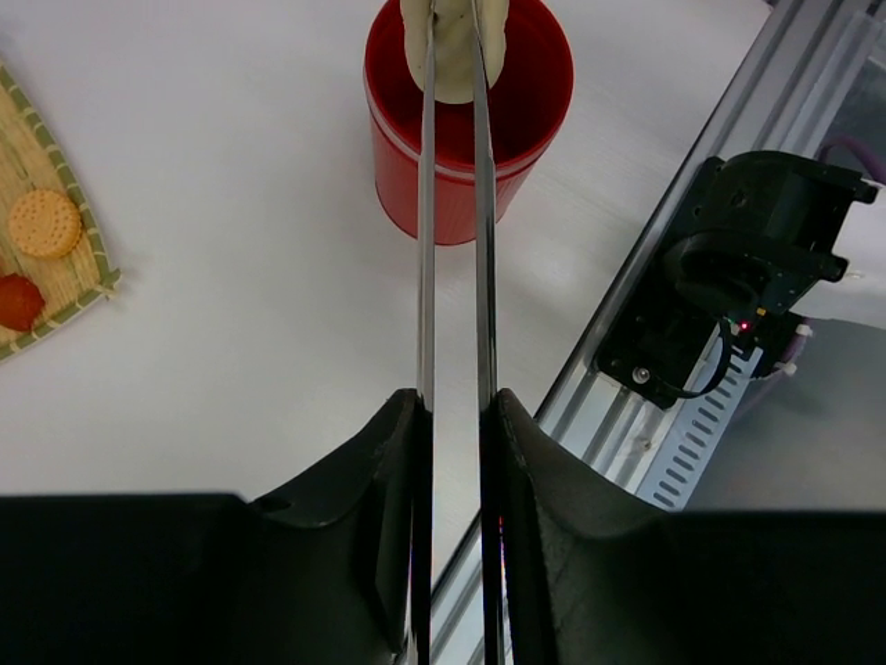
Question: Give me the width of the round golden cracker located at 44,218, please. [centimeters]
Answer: About 4.8 centimeters across.

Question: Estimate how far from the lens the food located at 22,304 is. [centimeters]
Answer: Around 35.8 centimeters.

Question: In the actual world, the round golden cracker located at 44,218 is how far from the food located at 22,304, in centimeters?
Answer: It comes to 6.0 centimeters.

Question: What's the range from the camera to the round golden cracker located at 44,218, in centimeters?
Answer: Its depth is about 36.5 centimeters.

